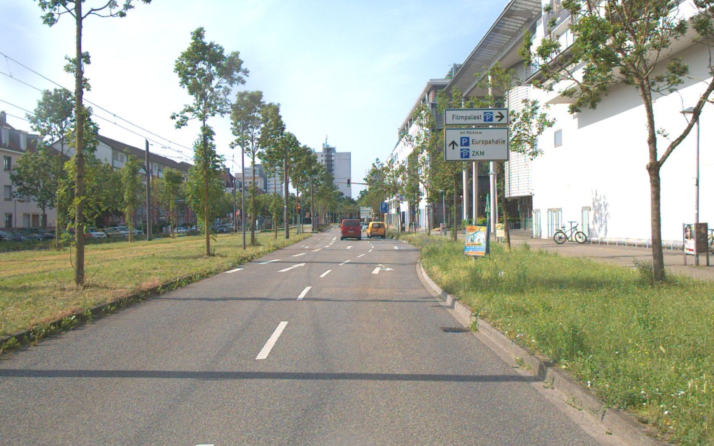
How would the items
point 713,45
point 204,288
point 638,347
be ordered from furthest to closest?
point 204,288
point 713,45
point 638,347

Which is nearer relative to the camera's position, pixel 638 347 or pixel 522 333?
pixel 638 347

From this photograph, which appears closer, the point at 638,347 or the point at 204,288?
the point at 638,347

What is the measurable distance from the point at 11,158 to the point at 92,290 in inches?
2831

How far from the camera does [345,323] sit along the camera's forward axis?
10.6 metres

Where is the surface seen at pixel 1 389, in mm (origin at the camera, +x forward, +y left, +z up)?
(6221, 3249, -1454)

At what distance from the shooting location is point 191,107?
26.0m

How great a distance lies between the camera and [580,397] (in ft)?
19.2

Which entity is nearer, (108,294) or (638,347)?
(638,347)

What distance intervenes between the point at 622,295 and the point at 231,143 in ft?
99.8

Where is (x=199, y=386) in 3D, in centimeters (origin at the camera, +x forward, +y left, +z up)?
(644, 149, -148)

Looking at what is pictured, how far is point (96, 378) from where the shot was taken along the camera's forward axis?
668 centimetres

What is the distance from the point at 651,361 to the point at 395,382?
233 cm

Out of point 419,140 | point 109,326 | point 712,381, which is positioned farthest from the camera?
point 419,140

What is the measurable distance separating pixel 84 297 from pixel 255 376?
6.67 m

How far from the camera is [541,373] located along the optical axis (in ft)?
22.7

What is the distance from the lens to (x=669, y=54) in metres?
12.3

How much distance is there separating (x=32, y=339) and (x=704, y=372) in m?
7.62

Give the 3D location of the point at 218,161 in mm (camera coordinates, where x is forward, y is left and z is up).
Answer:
(26724, 5419, 2304)

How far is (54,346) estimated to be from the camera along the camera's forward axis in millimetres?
8324

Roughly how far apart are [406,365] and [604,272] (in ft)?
32.4

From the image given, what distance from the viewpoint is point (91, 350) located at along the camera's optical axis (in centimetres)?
825

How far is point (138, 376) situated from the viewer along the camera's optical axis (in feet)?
22.3
